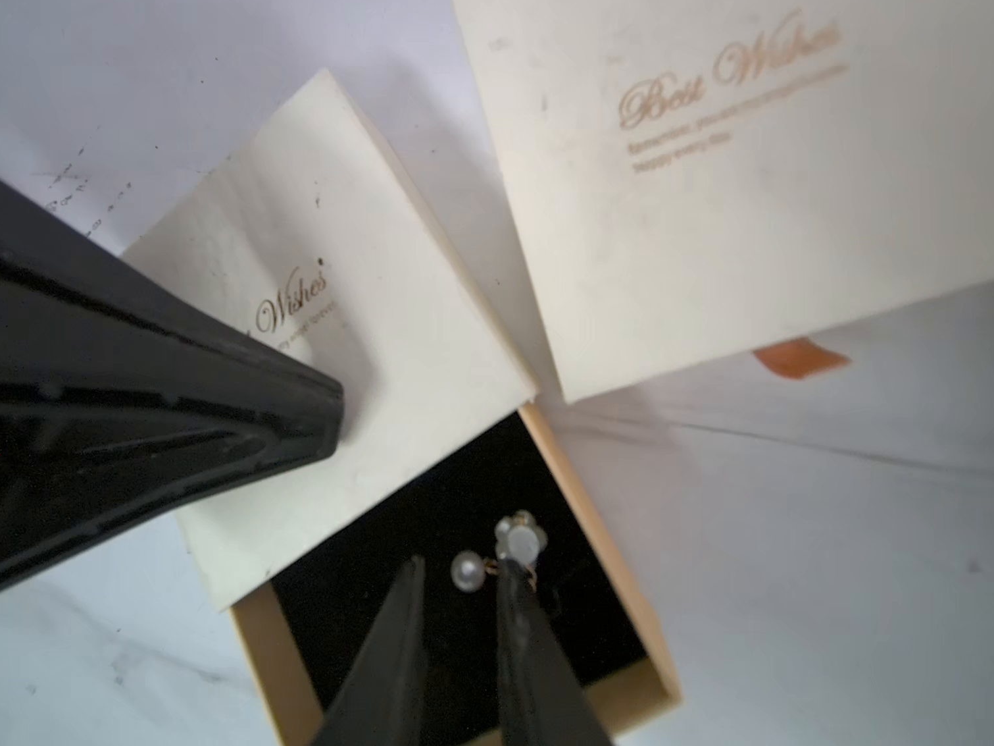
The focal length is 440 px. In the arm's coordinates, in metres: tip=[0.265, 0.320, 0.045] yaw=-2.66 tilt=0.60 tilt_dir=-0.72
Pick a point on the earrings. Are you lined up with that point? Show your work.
Earrings: pixel (518, 542)
Spot straight below the gripper: (468, 580)
Gap right in the picture ≈ 0.011 m
Gap up in the picture ≈ 0.009 m
Picture right, in the arm's axes = (cos(yaw), sin(yaw)) = (cos(-2.66), sin(-2.66)) = (-0.886, -0.463)
Picture up, in the arm's axes = (-sin(yaw), cos(yaw)) = (0.463, -0.886)
Move = gap right × picture right + gap up × picture up = 0.011 × (-0.886, -0.463) + 0.009 × (0.463, -0.886) = (-0.006, -0.013) m
Goal = tip + move = (0.265, 0.320) + (-0.006, -0.013) = (0.259, 0.307) m
Length of the move = √((-0.006)² + (-0.013)²) = 0.014 m
Lined up (within 0.02 m)? 0.014 < 0.02, so yes
